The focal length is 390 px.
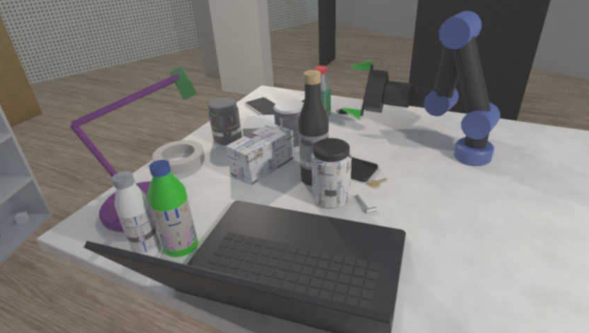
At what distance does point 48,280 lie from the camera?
1.493m

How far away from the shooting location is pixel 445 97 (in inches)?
35.05

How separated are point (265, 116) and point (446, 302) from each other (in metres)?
0.671

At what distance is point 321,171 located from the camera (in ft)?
2.308

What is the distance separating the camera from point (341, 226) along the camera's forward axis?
68.5 cm

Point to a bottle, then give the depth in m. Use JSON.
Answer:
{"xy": [135, 215], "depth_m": 0.610}

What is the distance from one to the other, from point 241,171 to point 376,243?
12.86 inches

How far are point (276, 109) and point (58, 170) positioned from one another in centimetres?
181.0

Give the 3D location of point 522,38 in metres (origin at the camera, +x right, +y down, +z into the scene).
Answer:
(1.123, -0.628, 1.935)

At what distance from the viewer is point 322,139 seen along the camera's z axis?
731mm

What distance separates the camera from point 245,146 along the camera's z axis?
81.7 centimetres

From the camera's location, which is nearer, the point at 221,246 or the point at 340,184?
the point at 221,246

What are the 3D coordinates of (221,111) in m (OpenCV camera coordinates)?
(-0.173, -0.129, 0.927)

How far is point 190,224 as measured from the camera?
2.122 feet

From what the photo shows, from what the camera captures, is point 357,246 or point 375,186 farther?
point 375,186

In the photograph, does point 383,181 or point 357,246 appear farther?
point 383,181

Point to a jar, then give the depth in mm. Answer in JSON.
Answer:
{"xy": [331, 172], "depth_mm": 698}

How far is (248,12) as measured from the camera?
2.613 metres

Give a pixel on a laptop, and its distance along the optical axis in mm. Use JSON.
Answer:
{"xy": [289, 263], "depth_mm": 617}

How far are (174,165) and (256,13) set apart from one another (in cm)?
199.7

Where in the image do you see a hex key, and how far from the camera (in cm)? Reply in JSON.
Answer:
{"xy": [364, 205], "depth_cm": 73.7}
